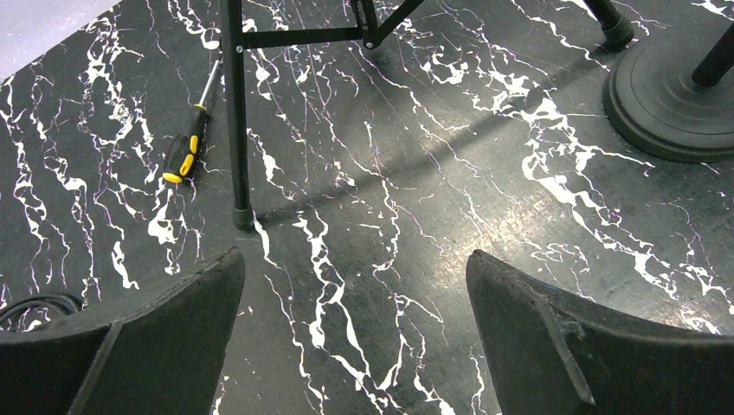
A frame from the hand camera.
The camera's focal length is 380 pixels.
From this vantage point, how far off is the surface at <62, 194>? (in millimetres) Roughly is fine. 414
Which one's nearer, the surface at <563, 243> or the surface at <202, 282>? surface at <202, 282>
Which is farther from the spot the photo was taken from, the surface at <391, 111> or the surface at <150, 331>? surface at <391, 111>
Distance of the surface at <705, 52> from the lens? (in millimetres) Roughly is fine. 273
Could you check if the surface at <634, 130> is closer to the camera than 100 mm? No.
How far is the surface at <150, 331> to the surface at <391, 111>? (in millimetres) Roughly is fine. 296
